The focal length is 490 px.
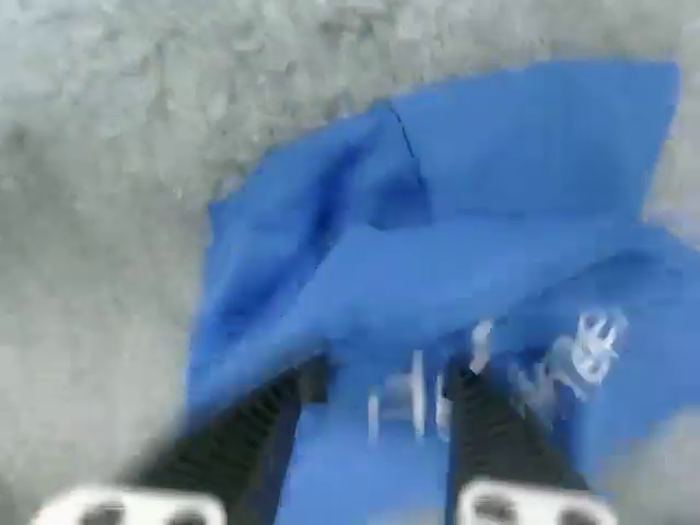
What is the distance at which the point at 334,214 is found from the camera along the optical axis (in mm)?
145

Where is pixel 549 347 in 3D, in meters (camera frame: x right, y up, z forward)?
(0.059, -0.026, 0.155)

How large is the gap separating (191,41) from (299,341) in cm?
10.0

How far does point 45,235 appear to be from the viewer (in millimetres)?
167

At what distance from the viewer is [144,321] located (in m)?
0.18

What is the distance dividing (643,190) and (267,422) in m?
0.15

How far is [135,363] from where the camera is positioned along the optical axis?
183mm

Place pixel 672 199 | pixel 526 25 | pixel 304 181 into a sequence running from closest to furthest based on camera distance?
1. pixel 304 181
2. pixel 526 25
3. pixel 672 199

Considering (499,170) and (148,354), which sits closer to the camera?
(499,170)

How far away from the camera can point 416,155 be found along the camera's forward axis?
14.3cm

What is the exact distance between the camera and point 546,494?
0.245ft

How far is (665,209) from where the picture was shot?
0.18m

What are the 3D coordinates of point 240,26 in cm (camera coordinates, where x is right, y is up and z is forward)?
(-3.8, 7.4, 15.5)

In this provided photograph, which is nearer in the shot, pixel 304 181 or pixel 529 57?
pixel 304 181

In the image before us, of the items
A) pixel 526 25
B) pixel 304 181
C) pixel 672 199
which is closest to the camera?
pixel 304 181

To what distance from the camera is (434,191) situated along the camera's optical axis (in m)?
0.15

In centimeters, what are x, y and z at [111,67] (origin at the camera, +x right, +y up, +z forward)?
(-7.8, 6.1, 15.5)

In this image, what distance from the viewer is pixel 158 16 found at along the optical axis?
153 mm

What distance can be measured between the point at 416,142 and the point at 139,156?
0.09 meters

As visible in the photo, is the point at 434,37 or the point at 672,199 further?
the point at 672,199

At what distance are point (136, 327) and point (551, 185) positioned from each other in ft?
0.50

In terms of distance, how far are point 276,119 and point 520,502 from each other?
0.13 meters

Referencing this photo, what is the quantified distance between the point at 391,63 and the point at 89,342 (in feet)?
0.47
